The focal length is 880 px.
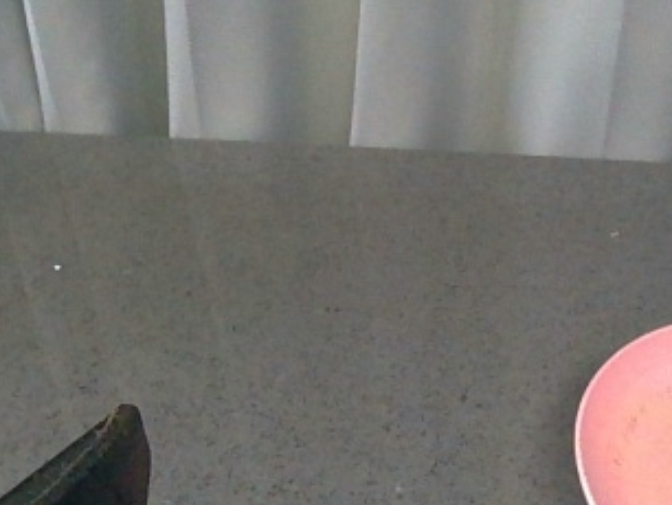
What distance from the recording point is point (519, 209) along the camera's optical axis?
643 millimetres

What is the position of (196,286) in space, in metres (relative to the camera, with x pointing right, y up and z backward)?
(-0.088, -0.022, -0.570)

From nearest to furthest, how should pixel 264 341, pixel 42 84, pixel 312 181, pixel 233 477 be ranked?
pixel 233 477 → pixel 264 341 → pixel 312 181 → pixel 42 84

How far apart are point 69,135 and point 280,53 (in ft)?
0.692

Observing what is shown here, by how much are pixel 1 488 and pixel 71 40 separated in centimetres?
41.2

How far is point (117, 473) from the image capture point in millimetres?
94

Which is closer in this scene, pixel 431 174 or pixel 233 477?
pixel 233 477

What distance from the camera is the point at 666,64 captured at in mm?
659

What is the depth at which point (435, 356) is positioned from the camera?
49.7 centimetres

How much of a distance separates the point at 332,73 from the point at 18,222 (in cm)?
26.8

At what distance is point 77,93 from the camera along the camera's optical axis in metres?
0.752

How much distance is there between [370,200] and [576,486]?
0.309 meters

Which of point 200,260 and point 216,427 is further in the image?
point 200,260

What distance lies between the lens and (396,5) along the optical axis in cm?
65.7

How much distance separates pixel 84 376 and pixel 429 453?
199mm

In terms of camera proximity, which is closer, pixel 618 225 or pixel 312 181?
pixel 618 225

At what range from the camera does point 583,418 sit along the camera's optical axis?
40.3 centimetres

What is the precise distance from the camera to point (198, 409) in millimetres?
469

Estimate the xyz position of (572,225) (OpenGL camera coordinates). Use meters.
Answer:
(0.170, 0.020, -0.620)

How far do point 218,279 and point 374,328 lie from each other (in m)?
0.116

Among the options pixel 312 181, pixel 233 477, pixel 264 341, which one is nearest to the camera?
pixel 233 477

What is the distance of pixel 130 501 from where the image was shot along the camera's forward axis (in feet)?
0.321

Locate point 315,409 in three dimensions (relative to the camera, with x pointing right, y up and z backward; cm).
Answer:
(-1.0, -8.3, -46.4)
